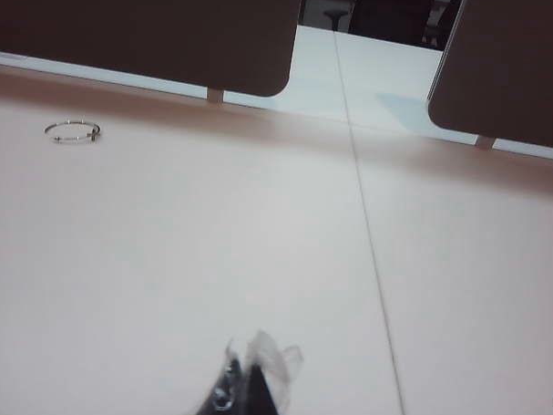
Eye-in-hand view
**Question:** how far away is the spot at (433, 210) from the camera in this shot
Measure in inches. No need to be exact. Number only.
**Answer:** 17

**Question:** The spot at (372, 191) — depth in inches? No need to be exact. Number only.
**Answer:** 18

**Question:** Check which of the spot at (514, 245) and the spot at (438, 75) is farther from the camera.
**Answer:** spot at (438, 75)

